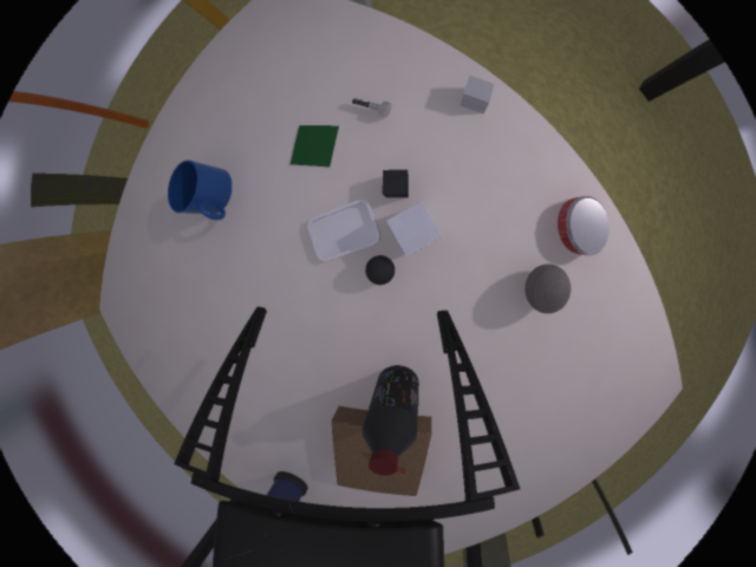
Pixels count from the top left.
Is the separation between the bolt located at 382,108 and the tool tip below 100 millimeters? Return a boolean.
Answer: False
How far must the end effector move forward until its tips are level with the tray located at 344,230? Use mm. Reply in plain English.
Answer: Counting only the direction the gripper points, the tray located at 344,230 is ahead of the jaw tips by 206 millimeters.
Should the jaws be shifted right to match up with the cube located at 414,228? Return a boolean.
Answer: True
After going 62 millimeters forward, am I still short of the ball located at 547,288? Return a boolean.
Answer: True
What's the horizontal offset of the ball located at 547,288 from the tool tip in this view? Use mm. Reply in plain English.
Answer: Centering the tool tip on the ball located at 547,288 calls for a sideways translation of 223 millimeters to the right.
how far till the fingertips are even with the cube located at 414,228
Use mm. Reply in plain English.
Answer: Along the gripper's pointing direction, the cube located at 414,228 lies ahead of the fingertips by 157 millimeters.
